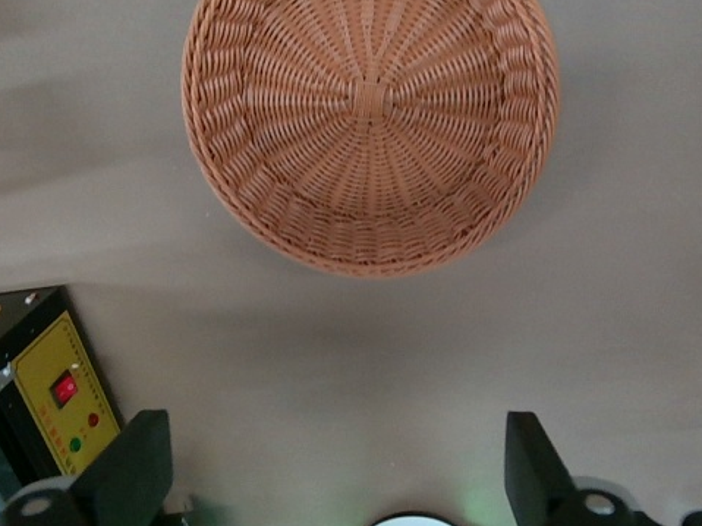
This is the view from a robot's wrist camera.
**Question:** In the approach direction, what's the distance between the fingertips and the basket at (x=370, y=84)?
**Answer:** 33.6cm

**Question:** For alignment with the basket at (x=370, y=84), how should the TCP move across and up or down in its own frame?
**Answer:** right by 0.2cm / up by 12.7cm

